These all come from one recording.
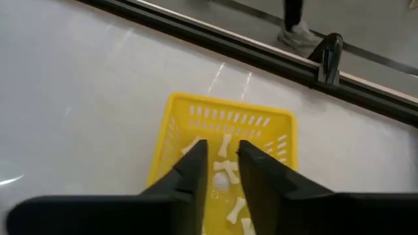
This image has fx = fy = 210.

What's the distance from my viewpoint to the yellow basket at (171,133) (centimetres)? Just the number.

19

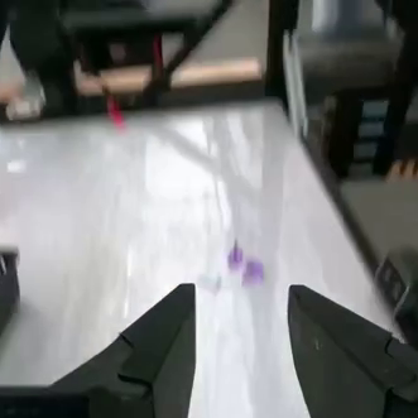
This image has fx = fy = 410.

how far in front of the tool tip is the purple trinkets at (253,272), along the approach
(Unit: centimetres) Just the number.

28

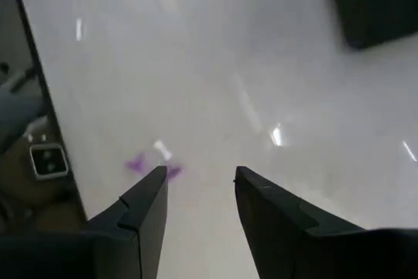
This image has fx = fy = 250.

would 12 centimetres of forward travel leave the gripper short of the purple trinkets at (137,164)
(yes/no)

yes

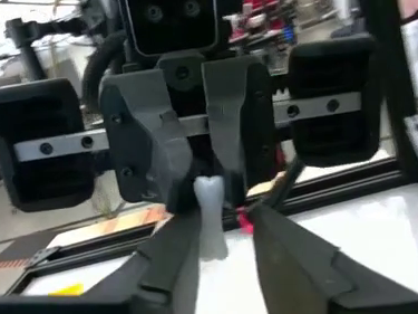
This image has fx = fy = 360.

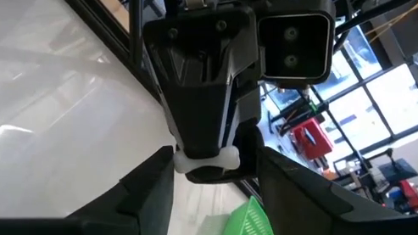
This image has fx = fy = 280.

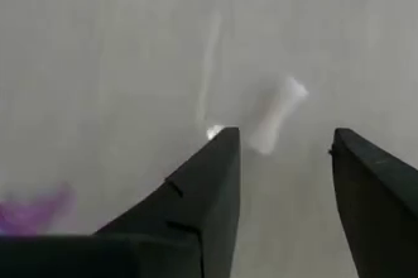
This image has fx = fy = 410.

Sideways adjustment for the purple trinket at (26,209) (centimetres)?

left: 8

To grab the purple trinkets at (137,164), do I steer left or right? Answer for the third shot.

left

